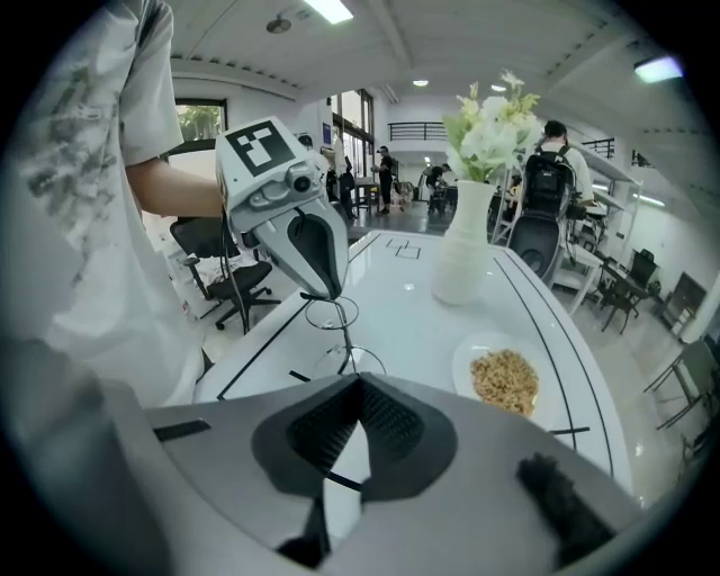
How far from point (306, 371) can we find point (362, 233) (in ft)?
10.308

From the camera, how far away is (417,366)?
201 mm

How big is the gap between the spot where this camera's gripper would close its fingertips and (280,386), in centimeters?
13.8

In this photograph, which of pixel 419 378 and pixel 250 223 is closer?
pixel 250 223

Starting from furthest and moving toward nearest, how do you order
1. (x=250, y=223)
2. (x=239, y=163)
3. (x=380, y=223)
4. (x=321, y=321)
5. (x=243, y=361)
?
(x=380, y=223) → (x=321, y=321) → (x=243, y=361) → (x=250, y=223) → (x=239, y=163)

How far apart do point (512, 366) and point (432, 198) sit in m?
4.818

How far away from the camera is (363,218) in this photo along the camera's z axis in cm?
384.0

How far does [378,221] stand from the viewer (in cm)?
358.4

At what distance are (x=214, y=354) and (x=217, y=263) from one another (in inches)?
30.04

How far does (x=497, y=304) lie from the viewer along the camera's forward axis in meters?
0.288

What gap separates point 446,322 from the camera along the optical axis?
0.862 ft

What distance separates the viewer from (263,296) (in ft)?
5.558

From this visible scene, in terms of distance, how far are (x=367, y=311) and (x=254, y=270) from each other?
1.386 meters

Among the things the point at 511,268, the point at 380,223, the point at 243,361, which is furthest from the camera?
the point at 380,223

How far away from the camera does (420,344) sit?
0.754 ft

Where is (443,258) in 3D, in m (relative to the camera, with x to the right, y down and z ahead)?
(0.136, -0.053, 0.266)

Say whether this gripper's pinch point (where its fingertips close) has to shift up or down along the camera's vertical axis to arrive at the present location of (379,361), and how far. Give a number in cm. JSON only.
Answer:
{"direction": "down", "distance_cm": 4.2}

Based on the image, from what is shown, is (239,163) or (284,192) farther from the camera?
(284,192)

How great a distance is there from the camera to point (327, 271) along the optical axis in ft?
0.597

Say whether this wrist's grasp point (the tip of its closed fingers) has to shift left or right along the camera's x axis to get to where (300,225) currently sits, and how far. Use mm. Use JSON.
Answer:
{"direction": "left", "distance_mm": 63}

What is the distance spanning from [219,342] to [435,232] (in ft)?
11.334

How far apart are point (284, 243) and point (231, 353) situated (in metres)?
0.205

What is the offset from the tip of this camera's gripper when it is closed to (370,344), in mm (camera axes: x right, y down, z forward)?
(18, 27, 130)

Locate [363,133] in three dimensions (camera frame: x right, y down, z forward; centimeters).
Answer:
(2.2, -472.0, 402.6)

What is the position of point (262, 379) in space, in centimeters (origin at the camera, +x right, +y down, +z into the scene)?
(-13.1, 11.8, 18.7)

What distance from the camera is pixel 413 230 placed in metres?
2.988
